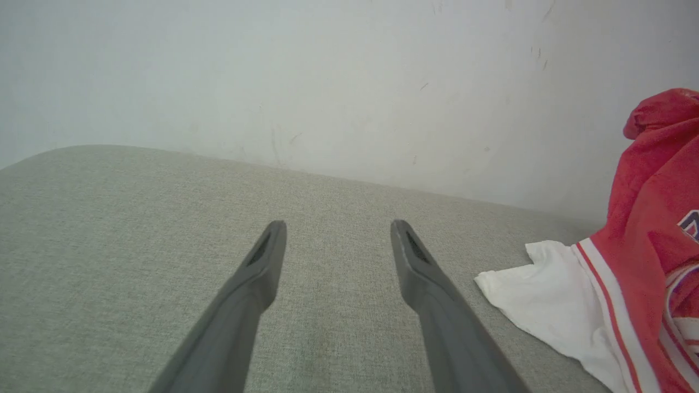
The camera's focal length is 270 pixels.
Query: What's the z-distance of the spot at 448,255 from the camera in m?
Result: 0.257 meters
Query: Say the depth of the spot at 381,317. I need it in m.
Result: 0.185 meters
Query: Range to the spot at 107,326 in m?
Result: 0.151 meters
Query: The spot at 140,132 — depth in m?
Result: 0.495 meters
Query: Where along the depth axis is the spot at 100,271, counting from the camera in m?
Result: 0.181 meters
